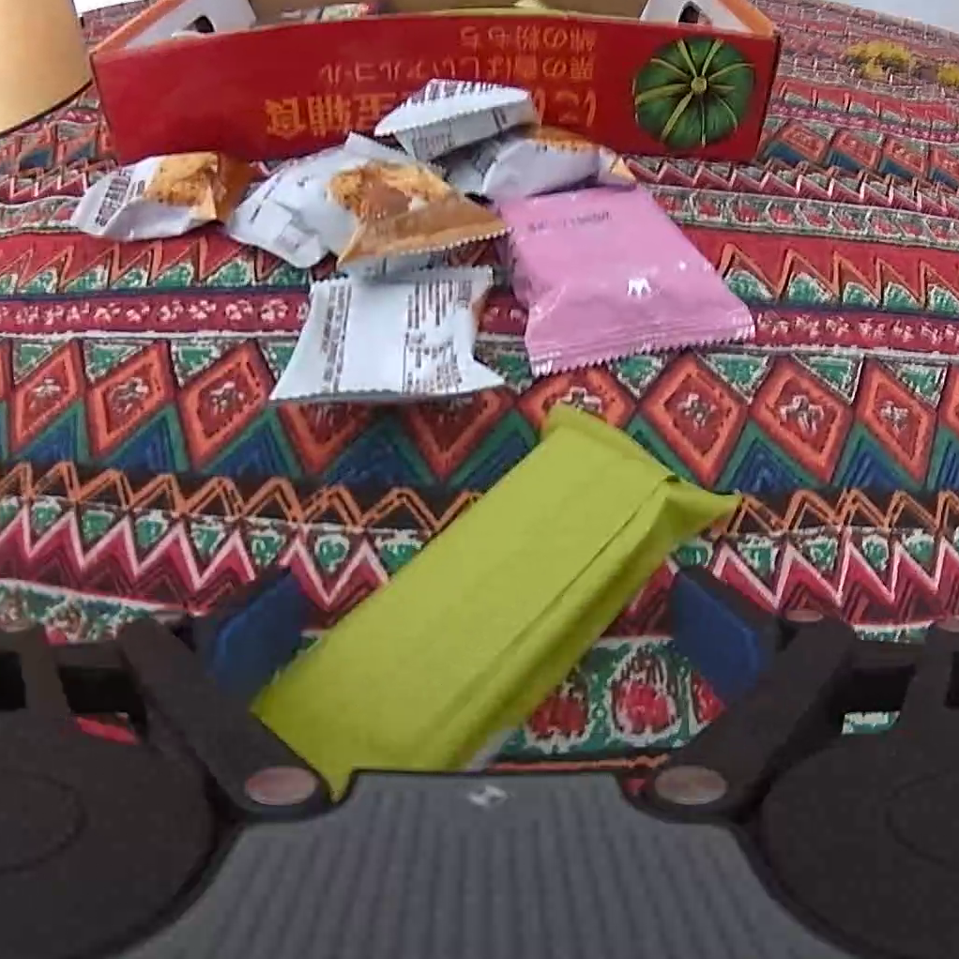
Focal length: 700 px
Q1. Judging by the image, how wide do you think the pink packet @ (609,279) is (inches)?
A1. 2.5

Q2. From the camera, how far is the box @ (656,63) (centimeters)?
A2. 27.5

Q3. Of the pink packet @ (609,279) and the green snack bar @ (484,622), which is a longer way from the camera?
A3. pink packet

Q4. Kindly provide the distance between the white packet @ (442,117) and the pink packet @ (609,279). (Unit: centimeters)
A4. 9.3

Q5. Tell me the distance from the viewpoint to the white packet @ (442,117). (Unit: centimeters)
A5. 24.3

